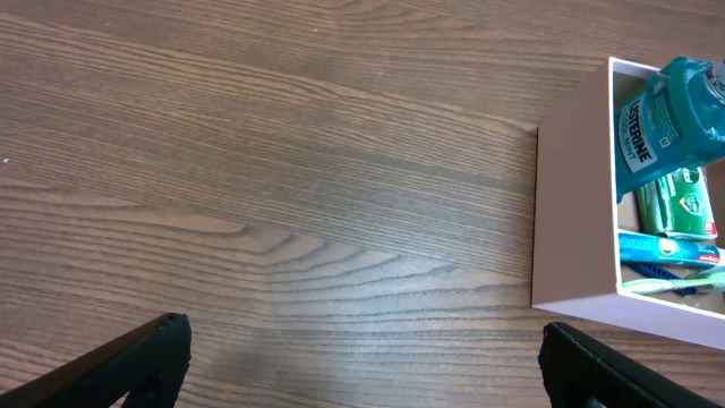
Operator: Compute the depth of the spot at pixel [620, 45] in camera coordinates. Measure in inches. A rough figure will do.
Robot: 17 in or so.
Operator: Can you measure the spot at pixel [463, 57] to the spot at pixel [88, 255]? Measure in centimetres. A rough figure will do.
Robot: Estimated: 40 cm.
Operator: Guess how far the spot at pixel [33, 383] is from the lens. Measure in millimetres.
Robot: Depth: 59 mm.
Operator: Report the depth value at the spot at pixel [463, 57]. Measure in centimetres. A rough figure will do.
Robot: The camera is 40 cm from the spot at pixel [463, 57].
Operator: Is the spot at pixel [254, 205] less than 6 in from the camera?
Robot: No
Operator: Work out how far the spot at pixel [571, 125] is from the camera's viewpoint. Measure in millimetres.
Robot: The depth is 305 mm.
